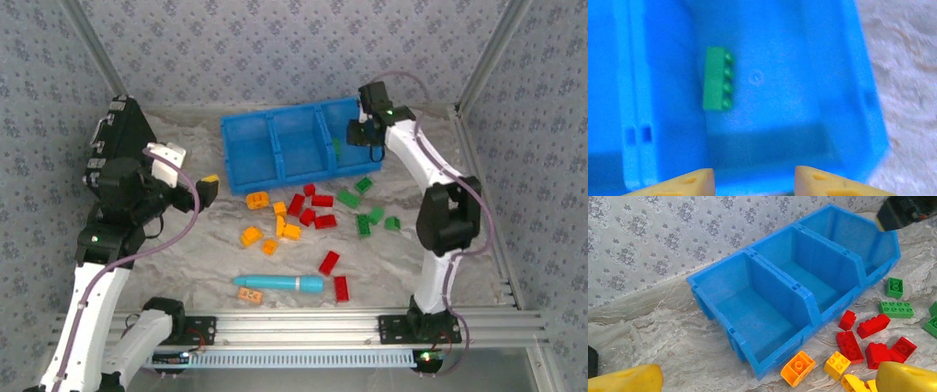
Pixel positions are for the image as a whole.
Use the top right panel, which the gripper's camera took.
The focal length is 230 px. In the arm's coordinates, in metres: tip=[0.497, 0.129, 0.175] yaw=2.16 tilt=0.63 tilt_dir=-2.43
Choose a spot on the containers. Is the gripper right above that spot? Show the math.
Containers: at (856, 69)
Going straight down, the gripper lands at: (767, 151)
Gap right in the picture ≈ 0.060 m
Gap up in the picture ≈ 0.056 m
Picture right, in the arm's axes = (cos(yaw), sin(yaw)) = (cos(2.16), sin(2.16)) = (-0.556, 0.831)
Picture up, in the arm's axes = (-sin(yaw), cos(yaw)) = (-0.831, -0.556)
Move = gap right × picture right + gap up × picture up = 0.060 × (-0.556, 0.831) + 0.056 × (-0.831, -0.556) = (-0.080, 0.019) m
Goal = tip + move = (0.497, 0.129) + (-0.080, 0.019) = (0.417, 0.148) m
Length of the move = √((-0.080)² + 0.019²) = 0.082 m
Lined up (within 0.02 m)? 0.082 ≥ 0.02, so no
